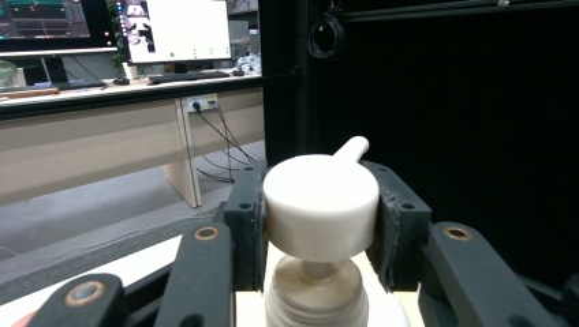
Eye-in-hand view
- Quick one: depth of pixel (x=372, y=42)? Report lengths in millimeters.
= 1176
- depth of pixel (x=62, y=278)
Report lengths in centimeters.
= 132.5
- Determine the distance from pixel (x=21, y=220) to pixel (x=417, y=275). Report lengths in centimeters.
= 237.5
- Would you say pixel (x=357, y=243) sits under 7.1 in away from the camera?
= yes
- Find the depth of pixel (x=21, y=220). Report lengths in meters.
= 1.765
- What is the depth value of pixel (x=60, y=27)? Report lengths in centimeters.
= 148.5
